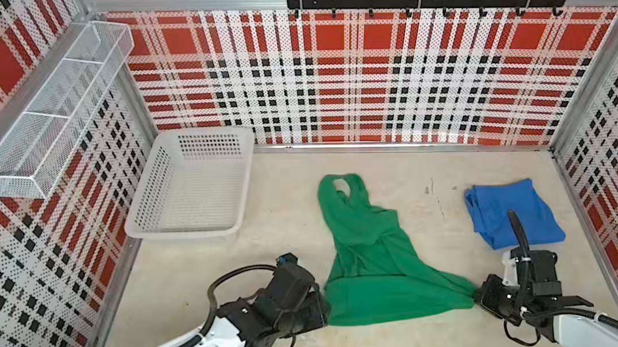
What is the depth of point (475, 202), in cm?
107.2
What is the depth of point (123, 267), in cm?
104.9
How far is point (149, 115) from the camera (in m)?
1.170
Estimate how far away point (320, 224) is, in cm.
106.9
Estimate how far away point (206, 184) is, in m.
1.147
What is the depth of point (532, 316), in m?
0.669
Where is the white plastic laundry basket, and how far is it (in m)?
(193, 184), 1.152 m
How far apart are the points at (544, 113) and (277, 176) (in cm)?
77.7
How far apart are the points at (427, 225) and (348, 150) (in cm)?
36.3
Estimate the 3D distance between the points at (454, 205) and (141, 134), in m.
0.886
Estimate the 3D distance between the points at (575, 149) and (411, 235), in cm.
57.1
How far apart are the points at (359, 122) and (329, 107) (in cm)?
10.6
